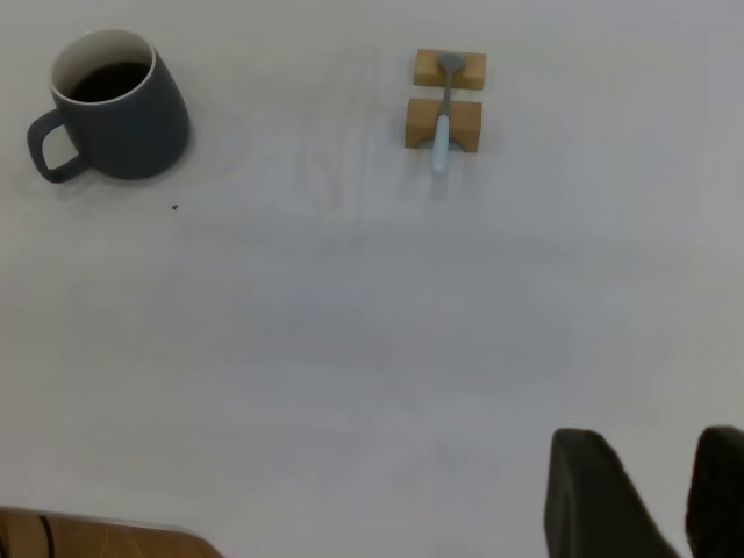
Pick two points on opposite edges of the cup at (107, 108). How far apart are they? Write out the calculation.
Physical size ≈ 10.9 cm
Endpoints: (104, 30), (111, 176)
Size in the image = sqrt((111 - 104)^2 + (176 - 30)^2) = 146 px
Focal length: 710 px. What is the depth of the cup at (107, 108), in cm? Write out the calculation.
Distance from the camera = focal length * physical size / size in the image = 710 * 10.9 / 146 = 53.0 cm
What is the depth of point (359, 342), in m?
0.501
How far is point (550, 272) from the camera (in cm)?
52.7
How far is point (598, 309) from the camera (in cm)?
51.2
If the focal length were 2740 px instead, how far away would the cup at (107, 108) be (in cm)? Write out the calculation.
Distance from the camera = focal length * physical size / size in the image = 2740 * 10.9 / 146 = 204.6 cm
